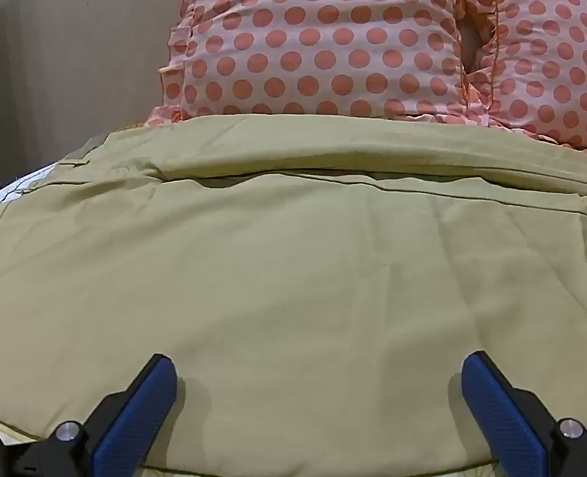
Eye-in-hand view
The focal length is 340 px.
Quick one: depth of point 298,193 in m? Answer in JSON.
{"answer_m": 0.231}
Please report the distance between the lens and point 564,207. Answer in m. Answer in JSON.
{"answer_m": 0.211}
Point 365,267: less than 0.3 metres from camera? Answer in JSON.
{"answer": true}
